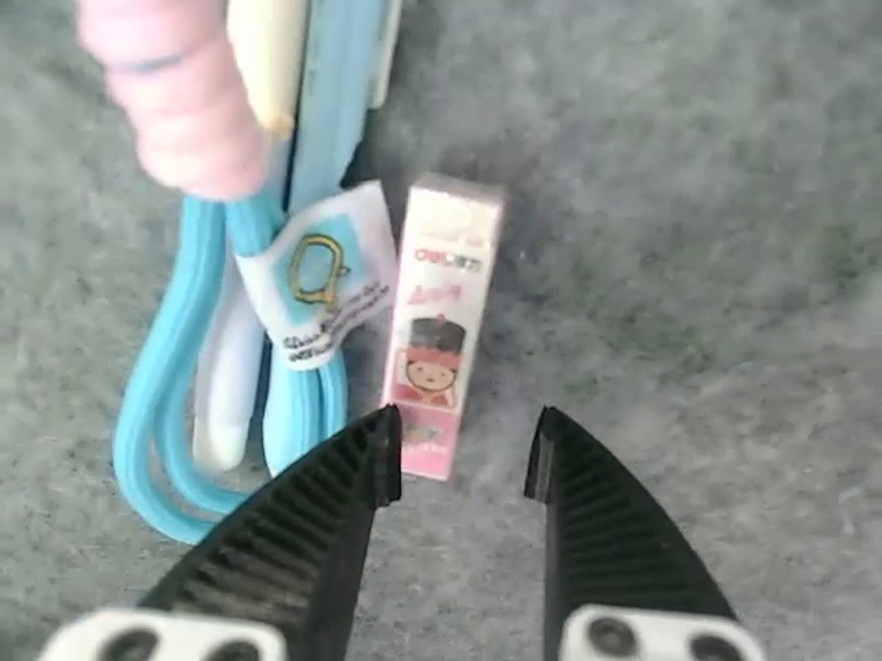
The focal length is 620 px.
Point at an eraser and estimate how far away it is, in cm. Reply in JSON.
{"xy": [455, 216], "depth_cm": 11.3}
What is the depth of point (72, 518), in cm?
16.1
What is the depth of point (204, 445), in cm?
14.2
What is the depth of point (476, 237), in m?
0.11
